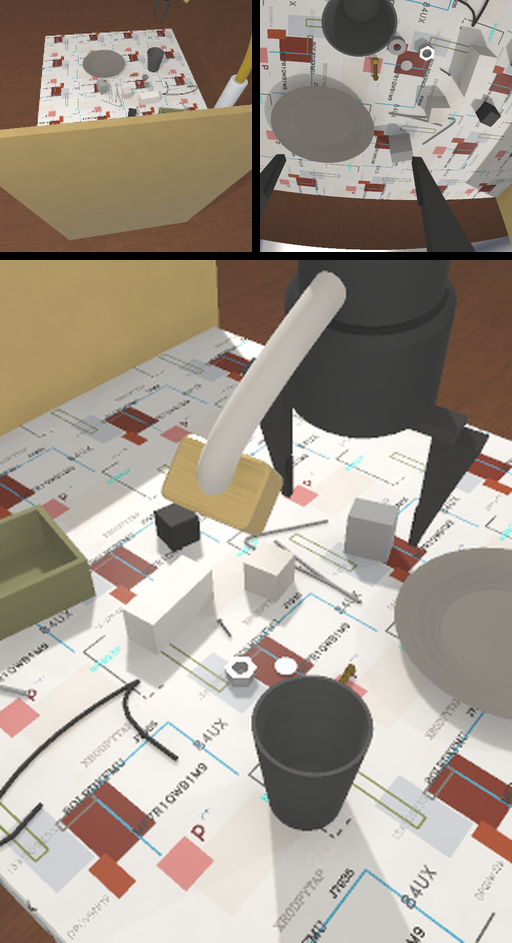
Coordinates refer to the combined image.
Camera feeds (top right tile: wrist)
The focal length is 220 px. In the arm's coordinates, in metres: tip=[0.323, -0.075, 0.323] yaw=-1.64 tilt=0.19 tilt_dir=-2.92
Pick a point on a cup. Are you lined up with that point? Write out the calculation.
Cup: at (359, 26)
Spot straight below the gripper: (359, 16)
Error right in the image ≈ 0.000 m
Error up in the image ≈ -0.011 m
Image right, in the arm's axes = (cos(yaw), sin(yaw)) = (cos(-1.64), sin(-1.64)) = (-0.069, -0.998)
Image up, in the arm's axes = (-sin(yaw), cos(yaw)) = (0.998, -0.069)
Move = error right × image right + error up × image up = 0.000 × (-0.069, -0.998) + (-0.011) × (0.998, -0.069) = (-0.011, 0.001) m
New position = tip + move = (0.323, -0.075) + (-0.011, 0.001) = (0.312, -0.074) m
Length of the move = √((-0.011)² + 0.001²) = 0.011 m
Lined up (within 0.02 m)? 0.011 < 0.02, so yes
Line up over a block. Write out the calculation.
Block: at (476, 72)
Spot straight below the gripper: (359, 16)
Error right in the image ≈ 0.204 m
Error up in the image ≈ -0.082 m
Image right, in the arm's axes = (cos(yaw), sin(yaw)) = (cos(-1.64), sin(-1.64)) = (-0.069, -0.998)
Image up, in the arm's axes = (-sin(yaw), cos(yaw)) = (0.998, -0.069)
Move = error right × image right + error up × image up = 0.204 × (-0.069, -0.998) + (-0.082) × (0.998, -0.069) = (-0.096, -0.198) m
New position = tip + move = (0.323, -0.075) + (-0.096, -0.198) = (0.227, -0.273) m
Length of the move = √((-0.096)² + (-0.198)²) = 0.220 m
Lined up already (within 0.02 m)? 0.220 ≥ 0.02, so no
